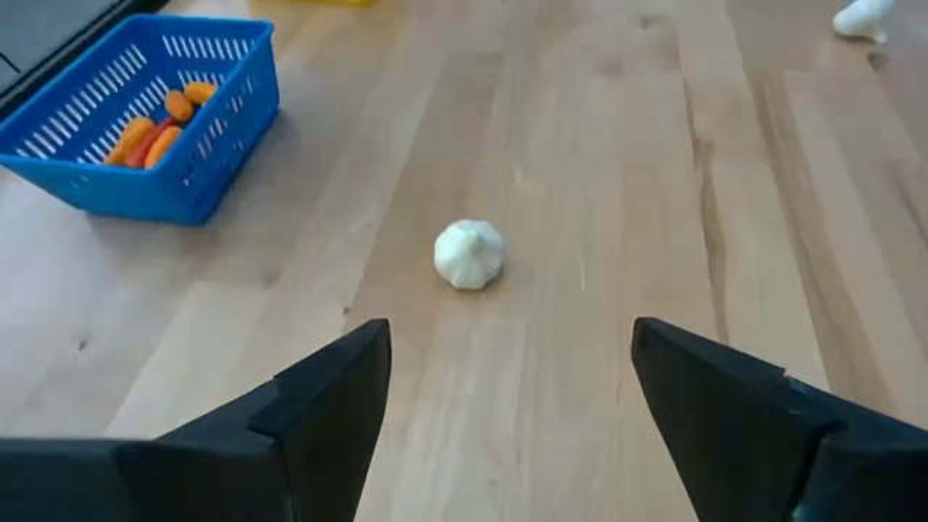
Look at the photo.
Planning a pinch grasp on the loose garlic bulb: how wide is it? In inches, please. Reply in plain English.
Probably around 1.5 in.
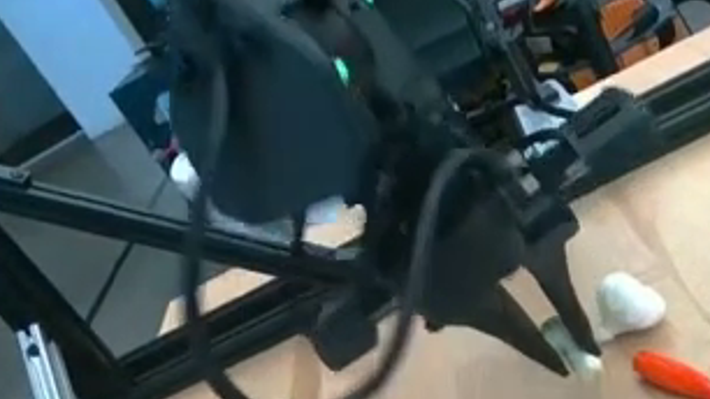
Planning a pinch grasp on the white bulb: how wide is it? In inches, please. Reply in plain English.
Probably around 1.3 in.
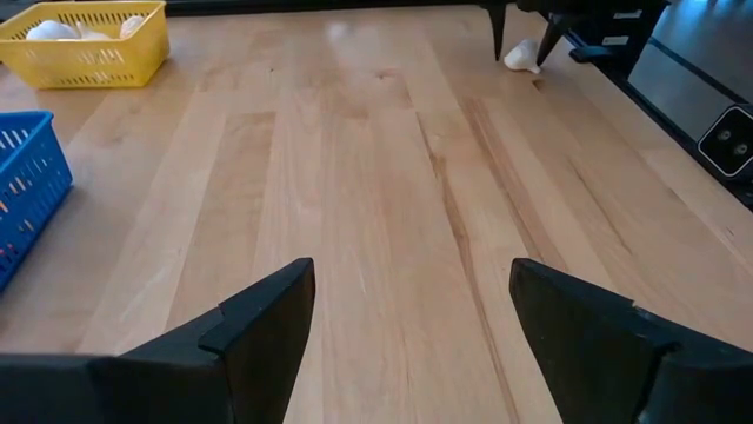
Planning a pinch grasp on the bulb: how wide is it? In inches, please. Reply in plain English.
Probably around 1.4 in.
